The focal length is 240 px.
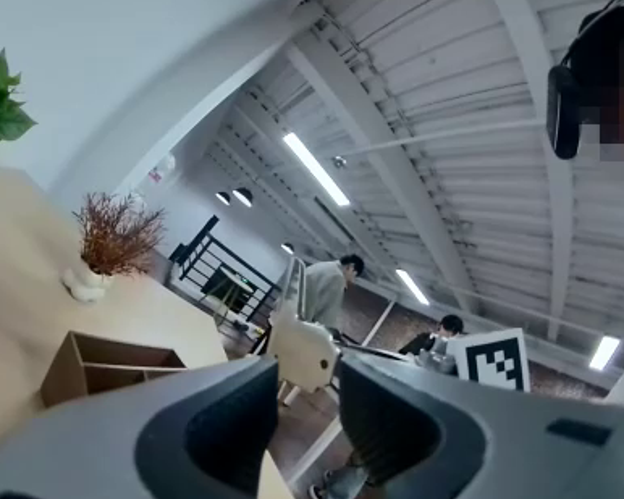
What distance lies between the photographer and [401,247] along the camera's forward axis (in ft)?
14.40

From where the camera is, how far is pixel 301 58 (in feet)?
5.65

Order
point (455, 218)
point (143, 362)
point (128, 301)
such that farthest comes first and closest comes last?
point (455, 218), point (128, 301), point (143, 362)

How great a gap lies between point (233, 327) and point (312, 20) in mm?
4028

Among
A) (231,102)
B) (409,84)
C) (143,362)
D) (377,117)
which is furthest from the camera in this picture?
(231,102)

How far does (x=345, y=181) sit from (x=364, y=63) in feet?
6.67

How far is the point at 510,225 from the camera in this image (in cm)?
224.1

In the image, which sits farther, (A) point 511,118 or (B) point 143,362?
(A) point 511,118

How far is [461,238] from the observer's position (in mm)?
3019

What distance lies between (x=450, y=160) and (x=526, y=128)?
0.82 m

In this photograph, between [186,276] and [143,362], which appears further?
[186,276]

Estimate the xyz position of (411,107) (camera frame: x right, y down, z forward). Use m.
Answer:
(0.900, -1.282, 1.907)

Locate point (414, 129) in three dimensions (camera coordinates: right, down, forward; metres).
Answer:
(0.997, -1.155, 2.100)

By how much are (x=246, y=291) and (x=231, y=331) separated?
0.68 m

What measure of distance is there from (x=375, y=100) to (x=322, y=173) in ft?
3.27

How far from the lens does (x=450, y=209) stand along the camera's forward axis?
2.71 meters

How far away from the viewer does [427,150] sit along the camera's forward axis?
2217 mm

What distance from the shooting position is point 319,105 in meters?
2.66

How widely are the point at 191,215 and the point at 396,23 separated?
4380 millimetres

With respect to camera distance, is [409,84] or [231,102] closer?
[409,84]

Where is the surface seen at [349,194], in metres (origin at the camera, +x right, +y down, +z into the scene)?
(0.638, -0.924, 3.993)

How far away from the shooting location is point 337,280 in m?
1.72

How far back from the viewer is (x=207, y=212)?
4.48m
